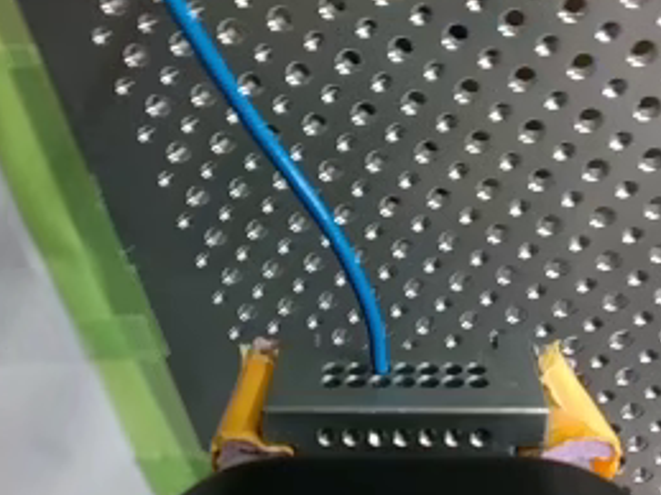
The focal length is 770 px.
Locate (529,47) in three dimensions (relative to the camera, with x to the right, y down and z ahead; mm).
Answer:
(69, -70, 265)

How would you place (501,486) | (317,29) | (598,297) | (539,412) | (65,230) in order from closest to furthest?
1. (501,486)
2. (539,412)
3. (317,29)
4. (598,297)
5. (65,230)

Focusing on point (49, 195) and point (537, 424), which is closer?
point (537, 424)

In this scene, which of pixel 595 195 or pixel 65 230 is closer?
pixel 595 195

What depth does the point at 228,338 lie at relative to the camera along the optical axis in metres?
0.37

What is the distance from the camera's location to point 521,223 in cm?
30.0

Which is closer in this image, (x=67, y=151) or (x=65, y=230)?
(x=67, y=151)

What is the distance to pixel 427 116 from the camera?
28.6 centimetres

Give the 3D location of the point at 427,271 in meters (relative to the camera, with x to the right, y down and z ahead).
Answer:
(0.041, 0.010, 0.322)

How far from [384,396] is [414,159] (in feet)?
0.64

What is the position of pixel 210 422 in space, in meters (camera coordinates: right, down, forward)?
(-0.061, 0.090, 0.399)

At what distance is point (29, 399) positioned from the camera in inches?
16.76

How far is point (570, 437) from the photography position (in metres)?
0.11

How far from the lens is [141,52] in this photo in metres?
0.30

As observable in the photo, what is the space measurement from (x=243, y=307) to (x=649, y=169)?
7.24 inches

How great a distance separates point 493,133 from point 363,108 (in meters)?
0.05

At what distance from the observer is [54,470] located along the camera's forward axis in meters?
0.45

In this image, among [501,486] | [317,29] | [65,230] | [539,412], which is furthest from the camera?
[65,230]

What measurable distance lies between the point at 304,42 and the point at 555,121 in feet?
0.31

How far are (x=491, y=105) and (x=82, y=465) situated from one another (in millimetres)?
311

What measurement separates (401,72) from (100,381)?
22.9cm

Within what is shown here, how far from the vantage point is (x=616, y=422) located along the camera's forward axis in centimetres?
34.0

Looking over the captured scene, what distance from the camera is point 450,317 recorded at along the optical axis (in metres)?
0.33
